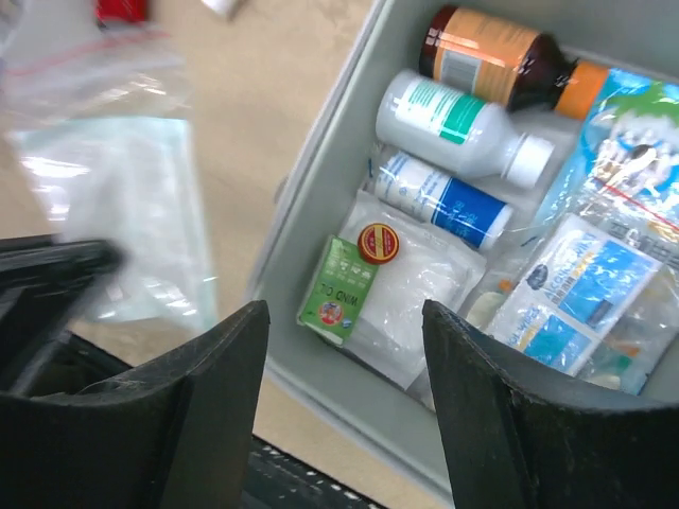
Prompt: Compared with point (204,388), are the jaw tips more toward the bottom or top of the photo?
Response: top

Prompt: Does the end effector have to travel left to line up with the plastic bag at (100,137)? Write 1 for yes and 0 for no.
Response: 1

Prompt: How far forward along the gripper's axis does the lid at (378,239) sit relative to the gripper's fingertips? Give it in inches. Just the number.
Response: 3.7

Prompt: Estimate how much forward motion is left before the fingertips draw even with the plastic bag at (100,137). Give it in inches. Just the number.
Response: 2.2

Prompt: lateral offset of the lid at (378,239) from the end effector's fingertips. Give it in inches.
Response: right: 0.8

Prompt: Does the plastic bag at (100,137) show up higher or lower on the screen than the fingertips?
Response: higher

